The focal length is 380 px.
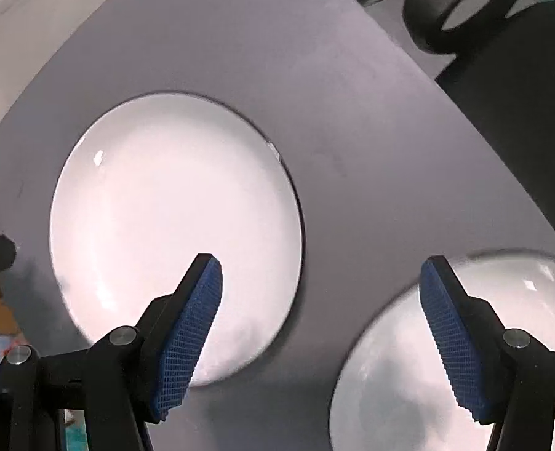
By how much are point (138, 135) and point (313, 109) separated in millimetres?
110

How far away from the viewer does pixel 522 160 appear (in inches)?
15.06

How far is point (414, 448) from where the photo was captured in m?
0.183

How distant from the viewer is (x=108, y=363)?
0.074 metres

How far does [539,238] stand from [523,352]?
15.9 centimetres

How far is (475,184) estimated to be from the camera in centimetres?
19.6

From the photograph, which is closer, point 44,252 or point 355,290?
point 355,290

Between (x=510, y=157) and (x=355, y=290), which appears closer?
(x=355, y=290)

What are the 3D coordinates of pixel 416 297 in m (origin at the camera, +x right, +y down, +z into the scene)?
(0.063, 0.035, 0.167)

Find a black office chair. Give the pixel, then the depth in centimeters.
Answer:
(552, 90), 36.7 centimeters

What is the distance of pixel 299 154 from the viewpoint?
0.219 metres

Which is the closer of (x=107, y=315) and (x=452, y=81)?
(x=107, y=315)

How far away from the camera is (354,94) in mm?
211

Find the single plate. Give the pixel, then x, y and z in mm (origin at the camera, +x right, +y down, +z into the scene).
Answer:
(177, 225), at (-61, 1, 226)

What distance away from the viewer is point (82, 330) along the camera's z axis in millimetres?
218

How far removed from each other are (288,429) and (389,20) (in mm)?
946

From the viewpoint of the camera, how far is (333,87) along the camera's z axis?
0.213 metres

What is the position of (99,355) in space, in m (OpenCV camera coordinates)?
(-0.041, 0.030, 0.076)

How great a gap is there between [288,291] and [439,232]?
0.092 meters
